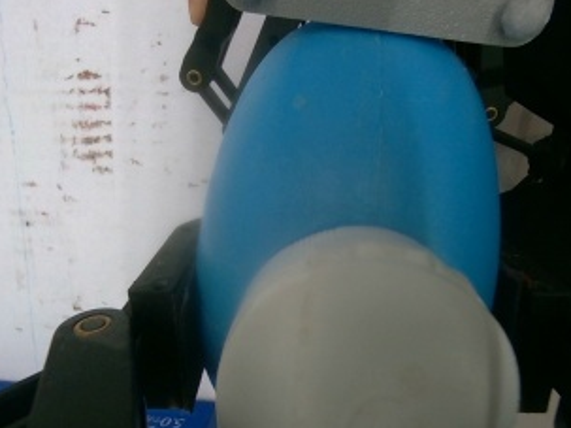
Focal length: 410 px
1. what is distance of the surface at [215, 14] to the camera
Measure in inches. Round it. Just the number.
6
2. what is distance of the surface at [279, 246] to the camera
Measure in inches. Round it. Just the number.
3
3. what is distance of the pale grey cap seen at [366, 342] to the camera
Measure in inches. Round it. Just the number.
2
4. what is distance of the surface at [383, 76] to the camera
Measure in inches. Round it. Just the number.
3
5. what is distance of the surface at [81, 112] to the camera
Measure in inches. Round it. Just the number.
12
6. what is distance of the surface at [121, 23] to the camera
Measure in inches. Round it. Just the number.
12
